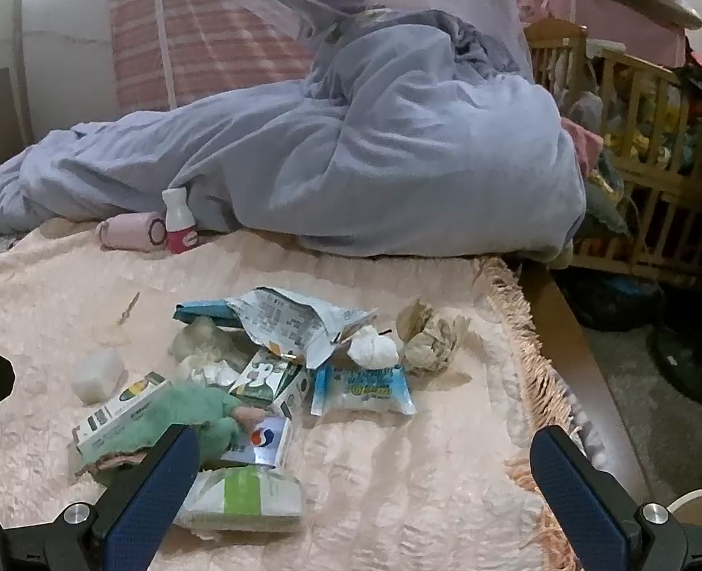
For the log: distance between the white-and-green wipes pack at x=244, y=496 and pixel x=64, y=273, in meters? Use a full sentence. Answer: A string stretched from the white-and-green wipes pack at x=244, y=496 to pixel x=64, y=273 would measure 0.561 m.
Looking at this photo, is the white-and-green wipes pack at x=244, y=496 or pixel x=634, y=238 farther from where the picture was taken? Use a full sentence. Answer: Looking at the white-and-green wipes pack at x=244, y=496 and pixel x=634, y=238, the one further back is pixel x=634, y=238.
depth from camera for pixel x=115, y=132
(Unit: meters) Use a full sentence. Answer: From the viewpoint of this photo, pixel x=115, y=132 is 0.695 m away.
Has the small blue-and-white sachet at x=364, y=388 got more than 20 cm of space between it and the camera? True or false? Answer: True
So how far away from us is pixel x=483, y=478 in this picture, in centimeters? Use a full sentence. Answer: The camera is separated from pixel x=483, y=478 by 23.8 cm.
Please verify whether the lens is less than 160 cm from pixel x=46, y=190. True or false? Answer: True
